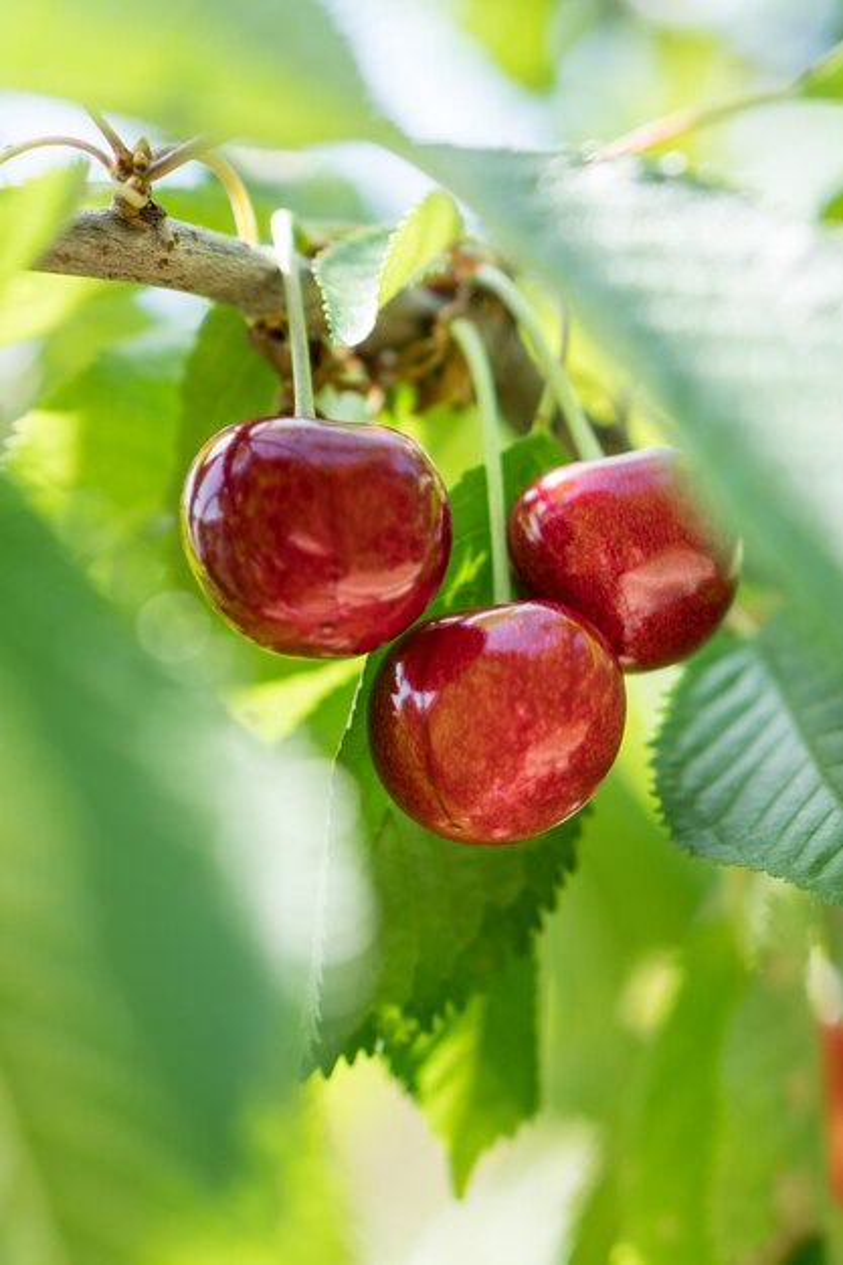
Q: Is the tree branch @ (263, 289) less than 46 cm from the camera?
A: yes
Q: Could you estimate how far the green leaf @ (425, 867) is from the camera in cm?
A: Roughly 23.5 cm.
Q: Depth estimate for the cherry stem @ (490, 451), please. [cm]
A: That's 22.8 cm.
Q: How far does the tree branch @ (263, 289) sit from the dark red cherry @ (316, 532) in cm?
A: Roughly 4.3 cm.
